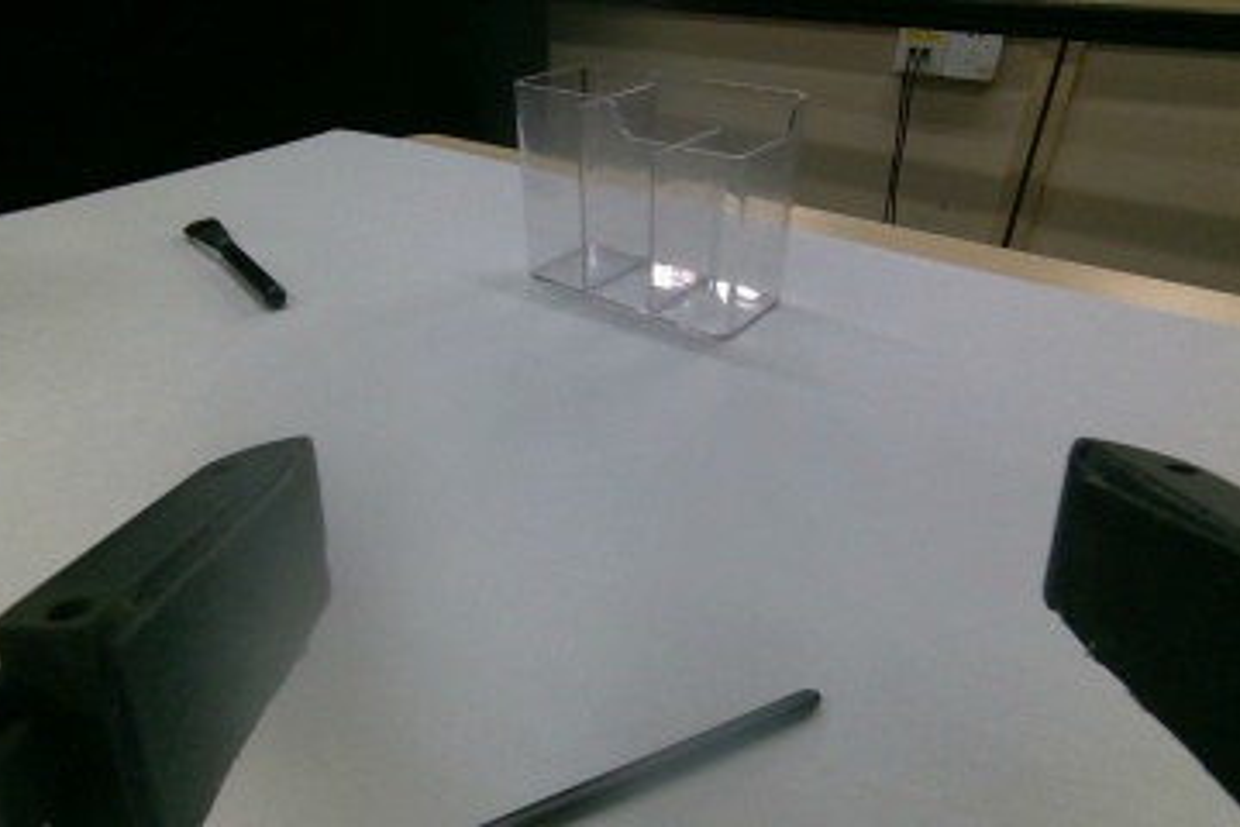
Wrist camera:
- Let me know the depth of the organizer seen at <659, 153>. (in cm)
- 31.9 cm
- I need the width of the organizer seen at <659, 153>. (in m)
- 0.131 m
